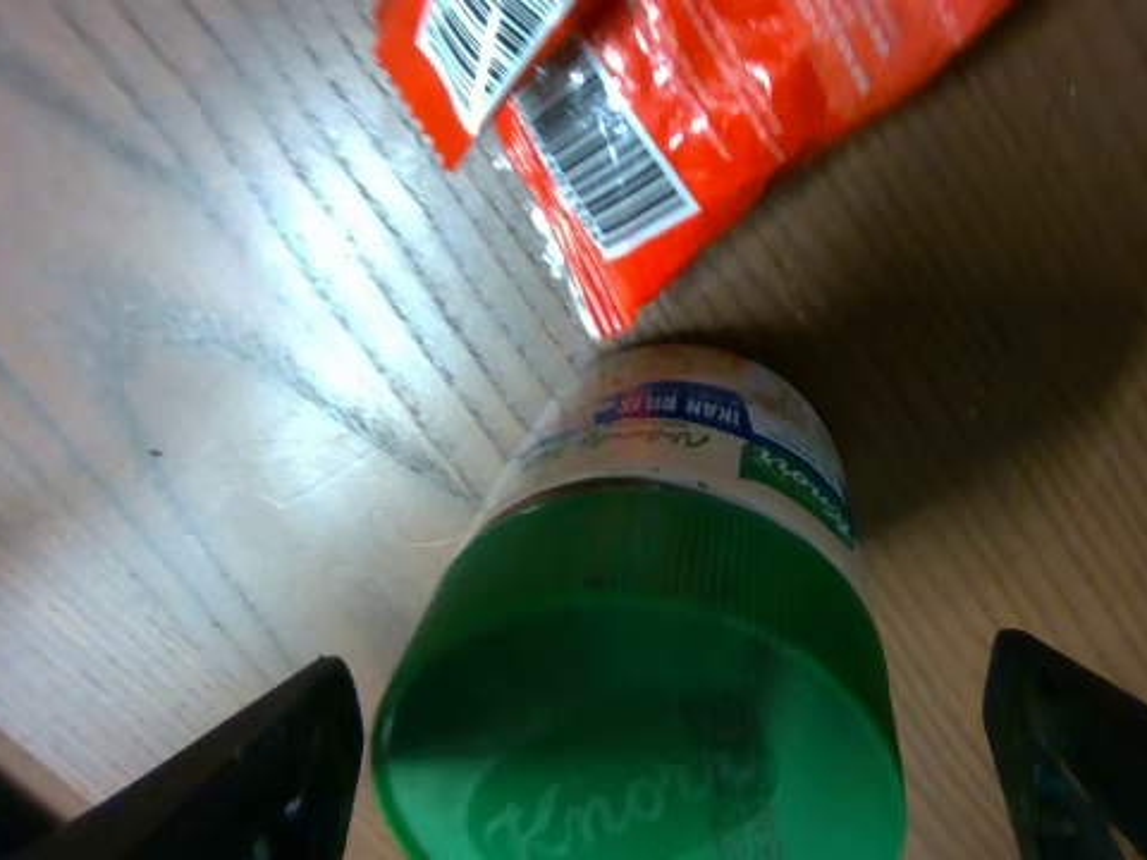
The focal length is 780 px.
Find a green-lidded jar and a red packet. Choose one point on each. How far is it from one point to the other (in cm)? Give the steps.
Green-lidded jar: pixel (643, 598), depth ≈ 8.5 cm
Red packet: pixel (682, 96), depth ≈ 10.8 cm
Gap in the image plane ≈ 6.5 cm
Depth gap = 10.8 - 8.5 = 2.3 cm
Distance = √(gap in the image plane² + depth gap²) = √(6.5² + 2.3²) = 6.9 cm
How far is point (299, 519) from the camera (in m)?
0.187
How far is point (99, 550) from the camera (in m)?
0.199
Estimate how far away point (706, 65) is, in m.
0.105
